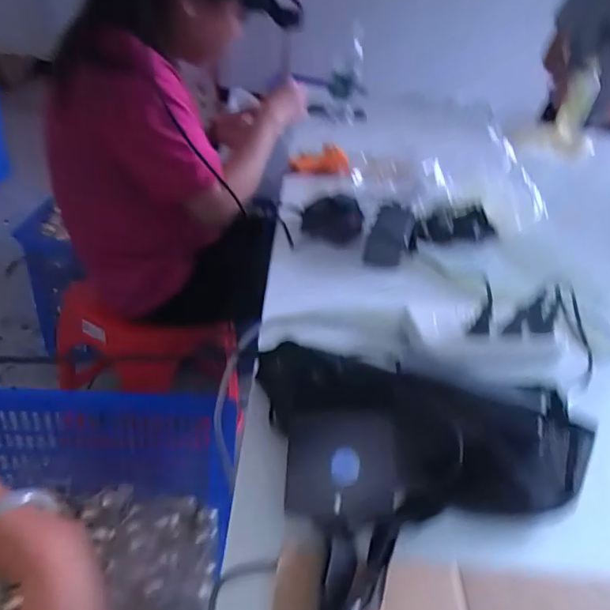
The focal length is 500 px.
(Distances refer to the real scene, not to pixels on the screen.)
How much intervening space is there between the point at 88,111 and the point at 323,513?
1021mm

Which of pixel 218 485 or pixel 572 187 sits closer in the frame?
pixel 218 485

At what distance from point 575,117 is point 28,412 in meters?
1.894

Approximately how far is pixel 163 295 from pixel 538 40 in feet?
7.432

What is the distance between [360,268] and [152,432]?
1.809 feet

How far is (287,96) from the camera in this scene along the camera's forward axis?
50.67 inches

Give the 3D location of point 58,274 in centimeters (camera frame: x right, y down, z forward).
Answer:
(-71.8, -8.8, 148.6)

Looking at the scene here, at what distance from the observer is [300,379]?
457 millimetres

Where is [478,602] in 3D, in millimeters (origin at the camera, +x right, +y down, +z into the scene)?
(113, 193, 317)

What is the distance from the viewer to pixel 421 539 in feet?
1.239

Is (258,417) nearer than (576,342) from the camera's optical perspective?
Yes

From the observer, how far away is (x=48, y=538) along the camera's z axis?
1.086ft

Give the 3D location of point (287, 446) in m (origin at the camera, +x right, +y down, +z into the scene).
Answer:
(-0.014, 0.117, 0.410)

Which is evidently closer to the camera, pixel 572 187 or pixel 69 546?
pixel 69 546

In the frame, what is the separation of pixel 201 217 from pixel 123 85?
300 mm

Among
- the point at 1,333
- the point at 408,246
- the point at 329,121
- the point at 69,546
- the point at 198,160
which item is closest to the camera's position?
the point at 69,546

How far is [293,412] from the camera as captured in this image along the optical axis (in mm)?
431

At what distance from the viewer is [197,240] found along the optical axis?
1033 mm

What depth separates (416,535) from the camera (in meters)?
0.377

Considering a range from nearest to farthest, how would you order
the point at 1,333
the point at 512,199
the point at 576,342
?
the point at 576,342, the point at 512,199, the point at 1,333

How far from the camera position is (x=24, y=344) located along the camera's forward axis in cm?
162.4

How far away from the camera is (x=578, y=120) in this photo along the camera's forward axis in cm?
175.9

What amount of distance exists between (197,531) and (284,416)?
2.223 feet
